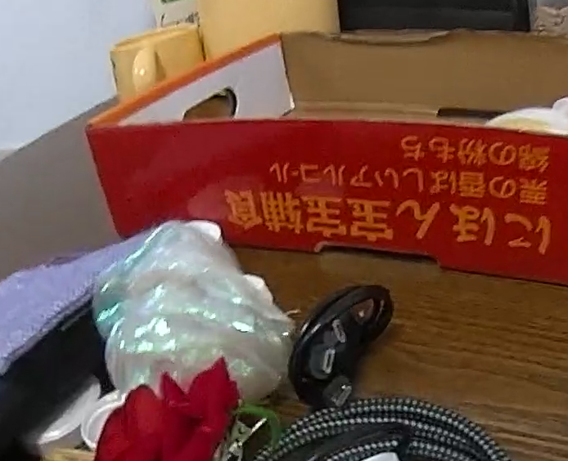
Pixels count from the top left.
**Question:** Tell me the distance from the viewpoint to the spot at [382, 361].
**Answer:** Relative to the camera, the spot at [382, 361] sits at a depth of 21.9 cm.

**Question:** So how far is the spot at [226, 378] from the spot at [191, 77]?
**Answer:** Measured in 3D, the distance from the spot at [226, 378] to the spot at [191, 77] is 28.1 cm.

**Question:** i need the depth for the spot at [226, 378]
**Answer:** From where the picture was taken, the spot at [226, 378] is about 16.4 cm away.

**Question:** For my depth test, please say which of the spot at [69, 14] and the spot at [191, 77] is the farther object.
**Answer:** Of the pair the spot at [69, 14] and the spot at [191, 77], the one farther out is the spot at [69, 14].

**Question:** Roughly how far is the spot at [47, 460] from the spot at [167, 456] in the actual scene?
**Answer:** The real-world distance between the spot at [47, 460] and the spot at [167, 456] is approximately 7.4 cm.

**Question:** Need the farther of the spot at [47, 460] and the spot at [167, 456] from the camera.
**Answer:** Measured from the camera, the farther of the spot at [47, 460] and the spot at [167, 456] is the spot at [47, 460].

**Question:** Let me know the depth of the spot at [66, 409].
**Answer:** The camera is separated from the spot at [66, 409] by 21.1 cm.

